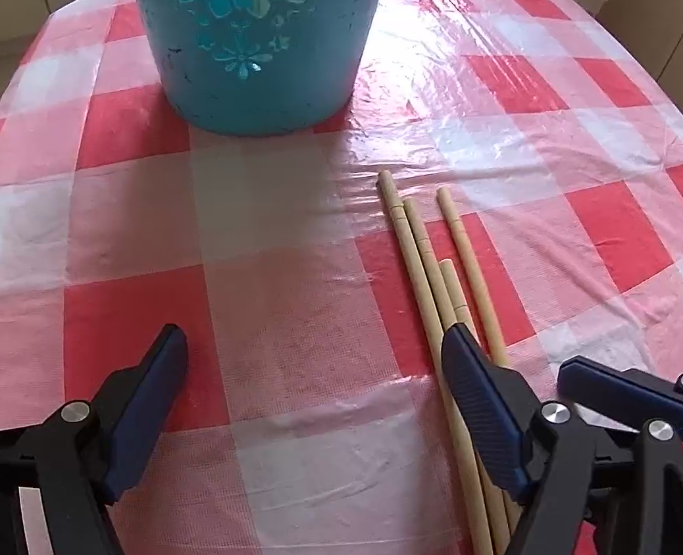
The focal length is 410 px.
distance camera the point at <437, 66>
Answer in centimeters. 20.6 cm
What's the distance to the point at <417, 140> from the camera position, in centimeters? 17.6 cm
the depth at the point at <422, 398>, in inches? 4.9 in
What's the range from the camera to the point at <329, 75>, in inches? 6.0 in
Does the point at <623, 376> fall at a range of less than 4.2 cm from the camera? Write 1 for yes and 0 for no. 0
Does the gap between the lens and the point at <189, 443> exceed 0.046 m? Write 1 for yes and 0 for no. 1
